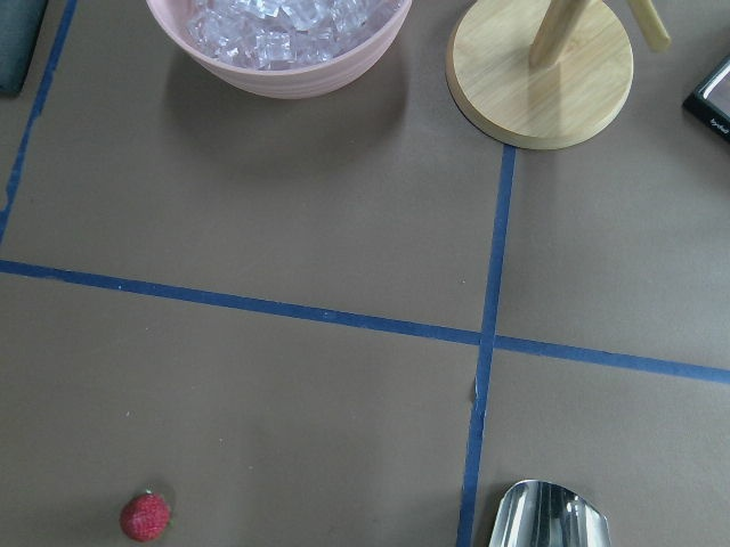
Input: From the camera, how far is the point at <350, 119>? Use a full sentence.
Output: The distance from the camera to the point at <350, 119> is 44.1 centimeters.
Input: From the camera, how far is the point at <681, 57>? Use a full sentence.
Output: The distance from the camera to the point at <681, 57> is 44.2 centimeters.
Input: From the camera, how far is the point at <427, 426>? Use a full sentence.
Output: The distance from the camera to the point at <427, 426> is 38.8 centimeters.
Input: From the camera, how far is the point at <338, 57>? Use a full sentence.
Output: The distance from the camera to the point at <338, 57> is 35.4 centimeters.
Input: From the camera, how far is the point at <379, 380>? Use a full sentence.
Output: The distance from the camera to the point at <379, 380> is 39.6 centimeters.
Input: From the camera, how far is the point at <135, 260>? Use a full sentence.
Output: The distance from the camera to the point at <135, 260> is 42.2 centimeters.
